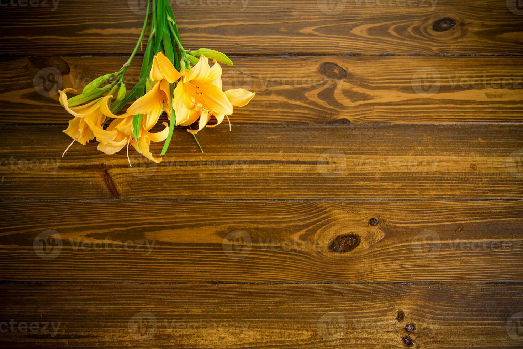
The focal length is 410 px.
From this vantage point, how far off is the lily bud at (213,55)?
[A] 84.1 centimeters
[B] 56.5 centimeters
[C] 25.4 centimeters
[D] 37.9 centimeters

B

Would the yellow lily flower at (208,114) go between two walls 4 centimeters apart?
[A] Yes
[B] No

B

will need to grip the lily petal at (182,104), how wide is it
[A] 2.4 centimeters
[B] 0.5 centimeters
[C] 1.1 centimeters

A

